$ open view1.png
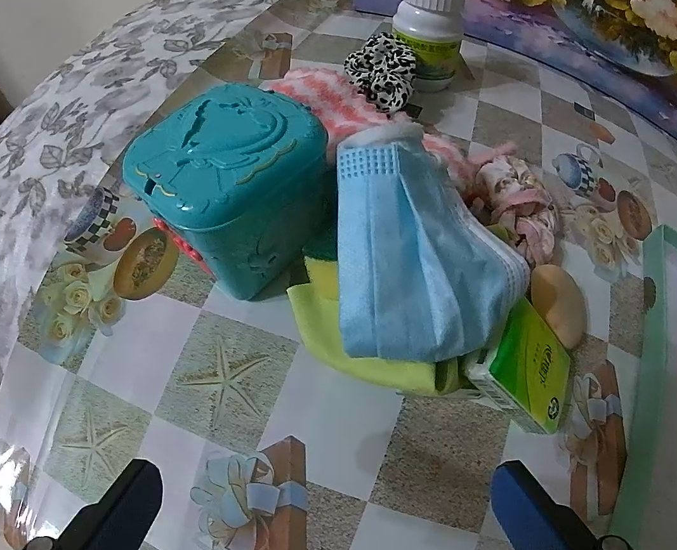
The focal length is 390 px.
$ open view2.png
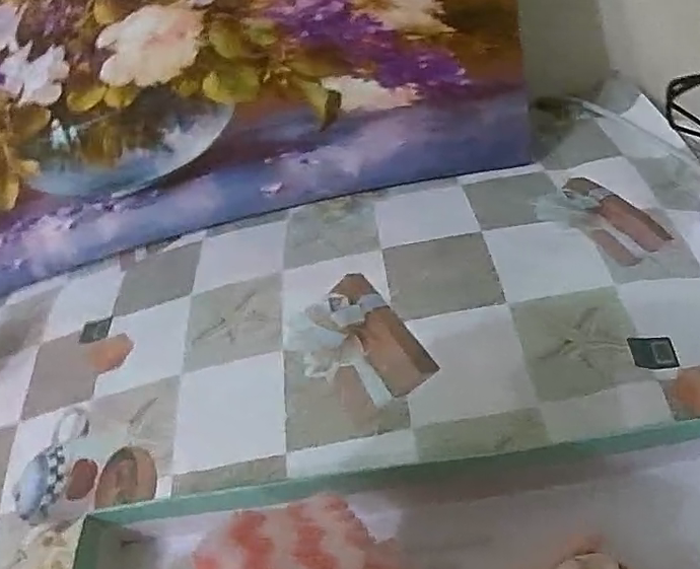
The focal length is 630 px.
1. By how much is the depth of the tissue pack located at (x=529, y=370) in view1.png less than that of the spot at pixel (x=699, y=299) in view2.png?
0.152 metres.
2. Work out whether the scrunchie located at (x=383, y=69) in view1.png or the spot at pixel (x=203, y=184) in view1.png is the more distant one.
The scrunchie located at (x=383, y=69) in view1.png.
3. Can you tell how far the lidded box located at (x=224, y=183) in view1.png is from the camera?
Approx. 0.146 metres.
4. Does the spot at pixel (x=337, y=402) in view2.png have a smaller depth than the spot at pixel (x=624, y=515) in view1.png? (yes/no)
No.
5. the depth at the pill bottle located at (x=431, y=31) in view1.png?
Approx. 0.260 metres.
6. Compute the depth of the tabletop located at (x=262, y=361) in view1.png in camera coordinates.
Approx. 0.199 metres.
